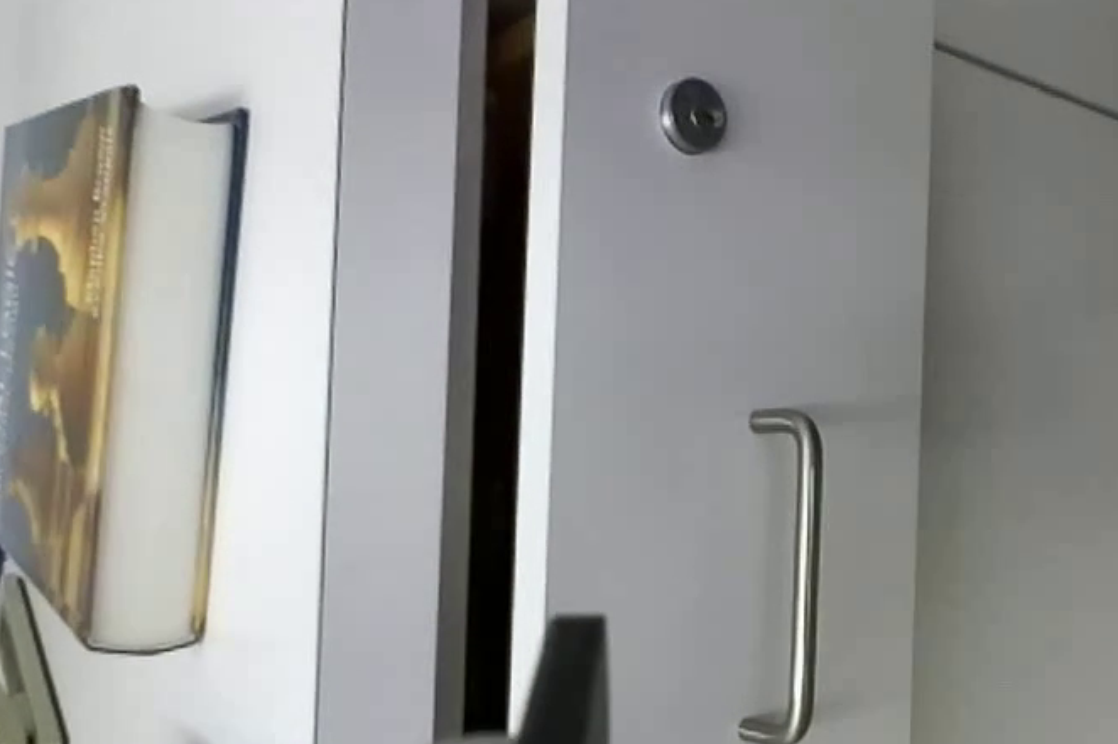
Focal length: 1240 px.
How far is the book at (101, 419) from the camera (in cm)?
43.4
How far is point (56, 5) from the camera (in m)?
0.733
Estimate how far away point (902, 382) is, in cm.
45.3
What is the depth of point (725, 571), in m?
0.405
